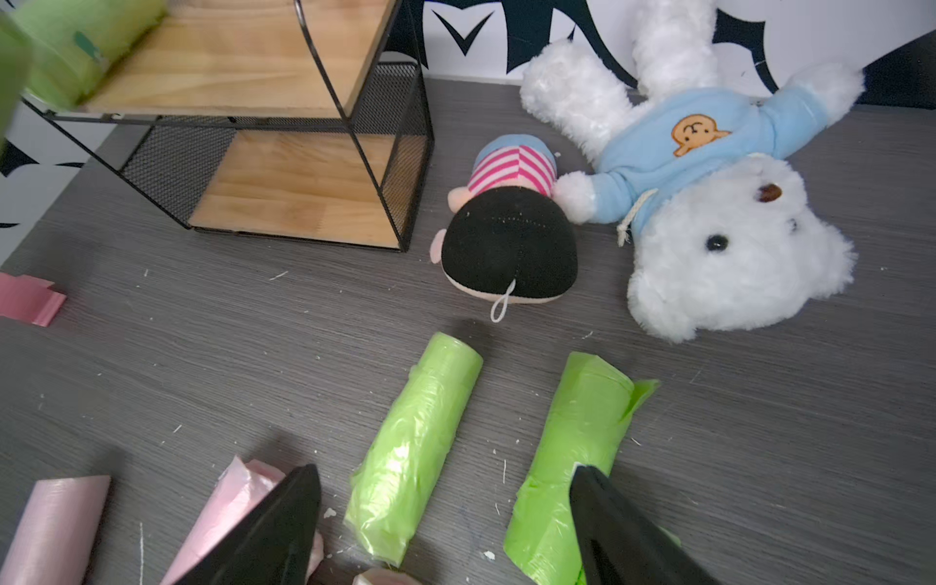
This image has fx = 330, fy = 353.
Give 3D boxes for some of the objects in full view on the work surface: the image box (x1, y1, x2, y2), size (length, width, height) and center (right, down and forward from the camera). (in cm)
- small plush doll: [430, 135, 578, 322], [15.7, 11.8, 9.7], [2.7, -5.2, 30.6] cm

